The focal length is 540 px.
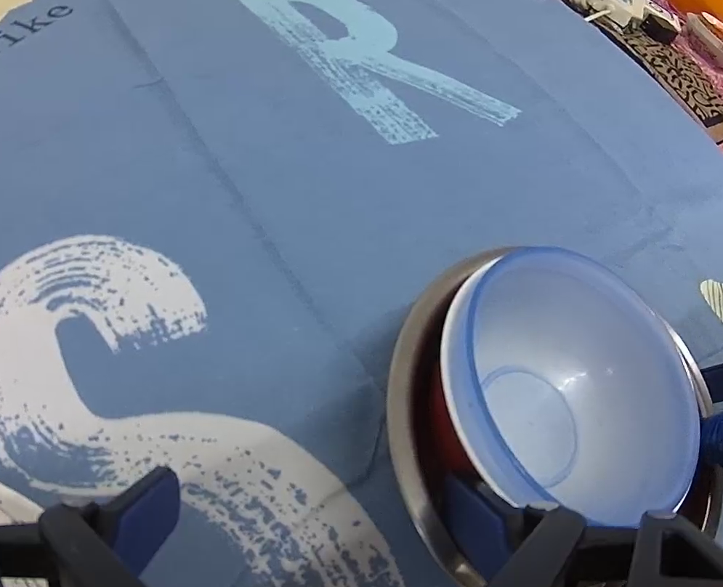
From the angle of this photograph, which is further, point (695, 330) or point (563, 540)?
point (695, 330)

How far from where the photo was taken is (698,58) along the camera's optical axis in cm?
83.4

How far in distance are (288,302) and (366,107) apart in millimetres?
148

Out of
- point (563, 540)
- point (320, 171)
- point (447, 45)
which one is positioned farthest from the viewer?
point (447, 45)

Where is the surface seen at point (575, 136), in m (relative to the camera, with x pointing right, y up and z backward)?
(0.152, 0.114, -0.355)

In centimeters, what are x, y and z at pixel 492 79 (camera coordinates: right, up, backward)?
(9.6, 15.7, -36.7)

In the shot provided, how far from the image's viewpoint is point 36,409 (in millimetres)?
174

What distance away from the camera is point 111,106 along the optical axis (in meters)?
0.27

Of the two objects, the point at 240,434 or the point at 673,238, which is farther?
the point at 673,238

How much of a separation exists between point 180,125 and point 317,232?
3.94 inches

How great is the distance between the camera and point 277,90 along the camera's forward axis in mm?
303

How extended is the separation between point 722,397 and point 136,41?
15.63 inches

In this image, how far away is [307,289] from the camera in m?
0.23

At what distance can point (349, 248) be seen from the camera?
9.76 inches

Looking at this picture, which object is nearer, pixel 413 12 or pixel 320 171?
pixel 320 171

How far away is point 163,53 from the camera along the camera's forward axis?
305 millimetres

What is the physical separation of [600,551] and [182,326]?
6.83 inches

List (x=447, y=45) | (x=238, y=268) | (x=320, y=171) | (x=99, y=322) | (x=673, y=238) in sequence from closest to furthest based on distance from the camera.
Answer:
(x=99, y=322), (x=238, y=268), (x=320, y=171), (x=673, y=238), (x=447, y=45)

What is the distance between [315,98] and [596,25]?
2.177 ft

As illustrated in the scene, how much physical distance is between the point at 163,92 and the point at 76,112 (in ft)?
0.17

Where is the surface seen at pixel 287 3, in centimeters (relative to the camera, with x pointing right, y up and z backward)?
(-5.2, 22.2, -36.9)

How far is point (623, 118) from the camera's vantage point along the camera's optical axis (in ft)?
1.29

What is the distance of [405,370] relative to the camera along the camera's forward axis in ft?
0.51
